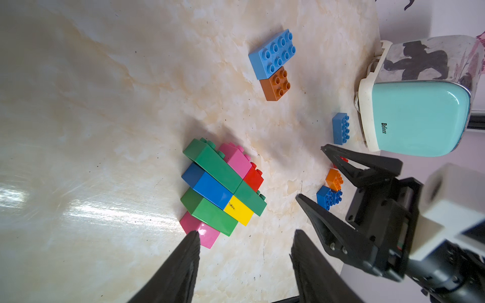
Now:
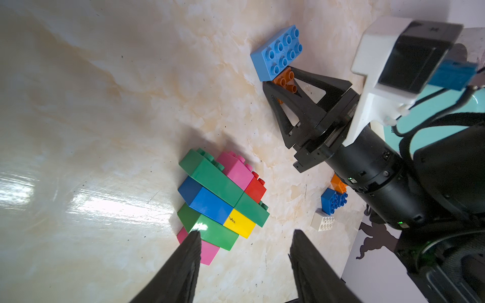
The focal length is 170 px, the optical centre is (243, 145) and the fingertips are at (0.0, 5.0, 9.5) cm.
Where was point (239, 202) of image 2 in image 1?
[238, 189]
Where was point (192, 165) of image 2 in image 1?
[195, 151]
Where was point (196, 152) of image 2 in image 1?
[199, 141]
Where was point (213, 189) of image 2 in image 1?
[214, 174]
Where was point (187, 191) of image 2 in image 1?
[191, 176]
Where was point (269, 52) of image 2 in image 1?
[265, 52]
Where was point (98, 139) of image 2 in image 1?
[112, 124]
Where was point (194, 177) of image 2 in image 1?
[198, 161]
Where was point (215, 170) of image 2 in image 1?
[217, 156]
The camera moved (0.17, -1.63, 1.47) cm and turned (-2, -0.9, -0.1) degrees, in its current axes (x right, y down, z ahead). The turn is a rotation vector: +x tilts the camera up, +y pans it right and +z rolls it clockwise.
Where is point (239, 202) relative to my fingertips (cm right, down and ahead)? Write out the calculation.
Match in image 1: (238, 189)
Lens distortion: small
Corrected for the turn = (238, 189) rotated by (2, 0.9, 0.1) degrees = (241, 183)
Parallax in y = 183 - 202 = -19 px
Pixels from centre = 183 - 145 = 38 px
Depth = (focal length * move down - pixels from centre * move ahead) / parallax = (170 * (-1.63) - 38 * 1.47) / (-19) = (-277.1 - 55.86) / (-19) = -332.96 / (-19) = 17.5 cm
Right of the camera ~ -0.5 cm
Down from the camera ~ 5.5 cm
From the fingertips = (right, down, depth) - fingertips = (-0.5, 5.5, 17.5) - (0.0, 5.0, 9.5) = (-0.5, 0.5, 8.0) cm
Is that point where the fingertips would close? no
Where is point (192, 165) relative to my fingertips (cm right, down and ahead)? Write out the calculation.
Match in image 1: (195, 151)
Lens distortion: small
Corrected for the turn = (195, 151) rotated by (2, 0.9, 0.1) degrees = (198, 145)
Parallax in y = 145 - 165 = -20 px
Pixels from centre = 145 - 145 = 0 px
Depth = (focal length * move down - pixels from centre * move ahead) / parallax = (170 * (-1.63) - 0 * 1.47) / (-20) = (-277.1 - 0) / (-20) = -277.1 / (-20) = 13.9 cm
Right of the camera = (x - centre x) * depth / focal length = (192 - 243) * 13.9 / 170 = -4.2 cm
Down from the camera = (y - centre y) * depth / focal length = (165 - 145) * 13.9 / 170 = 1.6 cm
From the fingertips = (right, down, depth) - fingertips = (-4.2, 1.6, 13.9) - (0.0, 5.0, 9.5) = (-4.2, -3.4, 4.4) cm
Is that point where the fingertips would close? no
